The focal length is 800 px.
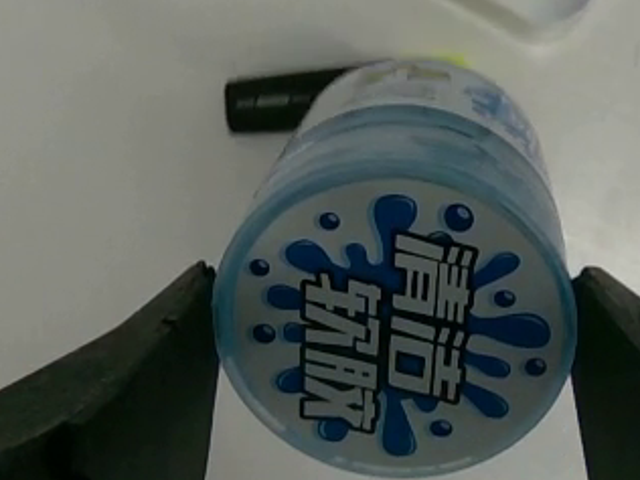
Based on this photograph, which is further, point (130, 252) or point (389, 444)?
point (130, 252)

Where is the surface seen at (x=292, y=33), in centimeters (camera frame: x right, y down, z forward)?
(-1.2, -9.1, 34.9)

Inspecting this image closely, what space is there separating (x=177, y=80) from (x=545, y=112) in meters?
0.164

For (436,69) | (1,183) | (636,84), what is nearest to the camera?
(436,69)

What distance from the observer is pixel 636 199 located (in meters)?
0.328

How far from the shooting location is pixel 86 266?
0.374 meters

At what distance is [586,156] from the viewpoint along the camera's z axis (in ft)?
1.083

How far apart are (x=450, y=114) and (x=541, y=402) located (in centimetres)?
5.3

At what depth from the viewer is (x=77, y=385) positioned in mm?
95

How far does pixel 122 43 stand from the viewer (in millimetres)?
364

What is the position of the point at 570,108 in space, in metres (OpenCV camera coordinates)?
(0.107, -0.056, 0.330)

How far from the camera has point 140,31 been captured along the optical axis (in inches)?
14.25

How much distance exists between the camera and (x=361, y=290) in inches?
5.29

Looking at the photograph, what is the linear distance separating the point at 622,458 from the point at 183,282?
74mm

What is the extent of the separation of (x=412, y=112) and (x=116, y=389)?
7.4 cm

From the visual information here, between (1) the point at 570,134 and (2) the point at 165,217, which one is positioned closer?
(1) the point at 570,134

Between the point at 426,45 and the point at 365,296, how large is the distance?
228 millimetres

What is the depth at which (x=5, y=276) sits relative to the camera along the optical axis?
1.252 feet

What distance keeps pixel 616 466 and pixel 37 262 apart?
316 mm

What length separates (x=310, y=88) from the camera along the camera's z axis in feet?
1.103

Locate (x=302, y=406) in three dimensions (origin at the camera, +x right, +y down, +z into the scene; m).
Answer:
(-0.003, 0.029, 0.146)

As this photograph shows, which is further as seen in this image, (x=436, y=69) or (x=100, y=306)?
(x=100, y=306)

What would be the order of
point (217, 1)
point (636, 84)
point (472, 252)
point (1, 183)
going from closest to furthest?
1. point (472, 252)
2. point (636, 84)
3. point (217, 1)
4. point (1, 183)
